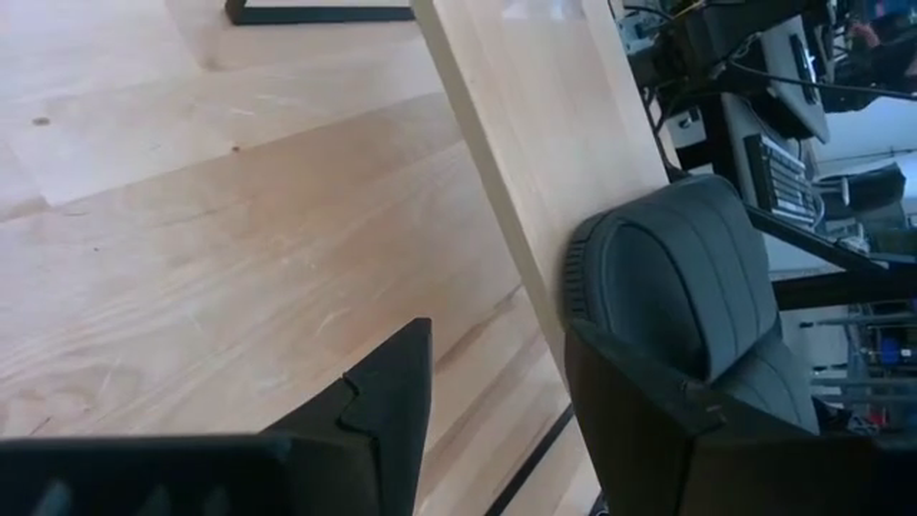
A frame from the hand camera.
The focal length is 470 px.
How far in the gripper's pointing direction does the black slide located at x=687, y=280 lie beyond the fingertips? Answer in a sentence. The gripper's remaining advance to be level with the black slide located at x=687, y=280 is 9.8 centimeters.
Is the black slide located at x=687, y=280 located on the left relative to the gripper in this image? Yes or no? no
